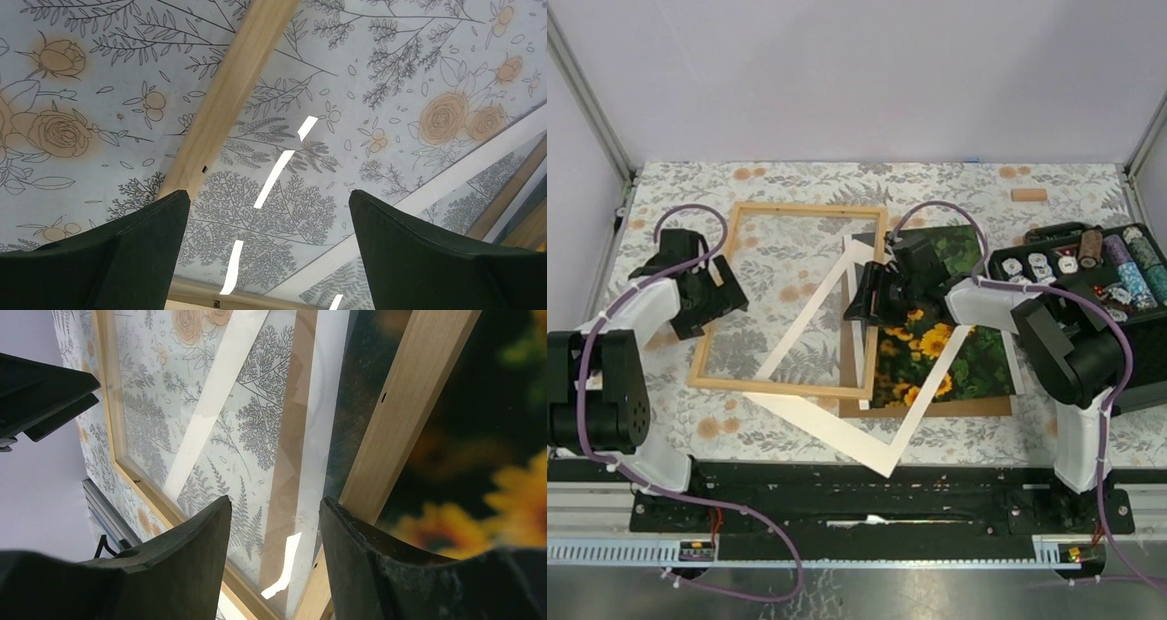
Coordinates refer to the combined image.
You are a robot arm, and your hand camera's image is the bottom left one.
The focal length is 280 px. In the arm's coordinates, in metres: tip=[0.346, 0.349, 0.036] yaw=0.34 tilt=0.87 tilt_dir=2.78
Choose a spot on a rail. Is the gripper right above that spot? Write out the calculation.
Rail: at (400, 426)
Going straight down, the gripper lands at: (308, 485)
Gap right in the image ≈ 0.052 m
Gap up in the image ≈ 0.046 m
Image right, in the arm's axes = (cos(yaw), sin(yaw)) = (cos(0.34), sin(0.34)) = (0.943, 0.333)
Image up, in the arm's axes = (-sin(yaw), cos(yaw)) = (-0.333, 0.943)
Move = gap right × image right + gap up × image up = 0.052 × (0.943, 0.333) + 0.046 × (-0.333, 0.943) = (0.034, 0.061) m
New position = tip + move = (0.346, 0.349) + (0.034, 0.061) = (0.380, 0.410) m
Distance to move = √(0.034² + 0.061²) = 0.070 m
Lined up (within 0.02 m)? 0.070 ≥ 0.02, so no
